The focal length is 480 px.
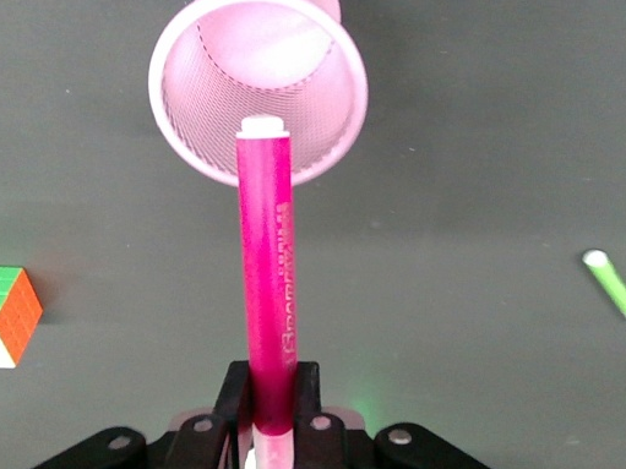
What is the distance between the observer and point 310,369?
0.502 feet

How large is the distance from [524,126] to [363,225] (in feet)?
0.44

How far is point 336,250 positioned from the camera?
39.0cm

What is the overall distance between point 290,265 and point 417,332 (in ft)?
1.18

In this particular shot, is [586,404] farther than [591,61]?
Yes

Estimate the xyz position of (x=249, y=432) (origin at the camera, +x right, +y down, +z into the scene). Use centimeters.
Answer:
(-2.0, 6.2, 14.8)

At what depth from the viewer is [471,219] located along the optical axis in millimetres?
373

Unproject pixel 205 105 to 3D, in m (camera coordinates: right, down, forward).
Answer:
(-0.055, -0.065, 0.239)

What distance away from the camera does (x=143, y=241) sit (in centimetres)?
37.6

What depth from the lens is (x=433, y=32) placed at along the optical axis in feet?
0.90

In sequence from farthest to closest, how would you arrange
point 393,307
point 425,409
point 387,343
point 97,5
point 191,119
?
point 425,409 → point 387,343 → point 393,307 → point 97,5 → point 191,119

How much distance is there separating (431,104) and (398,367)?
30.6 cm

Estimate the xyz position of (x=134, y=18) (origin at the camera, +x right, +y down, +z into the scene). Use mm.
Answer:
(-101, -121, 263)

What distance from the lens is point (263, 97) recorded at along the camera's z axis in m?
0.28

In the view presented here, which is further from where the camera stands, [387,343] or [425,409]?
[425,409]

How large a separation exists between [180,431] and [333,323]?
0.34 metres

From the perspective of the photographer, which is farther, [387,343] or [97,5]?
[387,343]

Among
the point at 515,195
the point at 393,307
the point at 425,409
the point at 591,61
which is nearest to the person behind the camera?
the point at 591,61

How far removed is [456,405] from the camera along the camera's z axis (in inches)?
22.41

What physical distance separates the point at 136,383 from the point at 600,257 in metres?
0.47

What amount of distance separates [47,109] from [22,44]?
41 mm

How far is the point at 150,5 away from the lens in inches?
10.16

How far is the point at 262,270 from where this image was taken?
0.13 metres
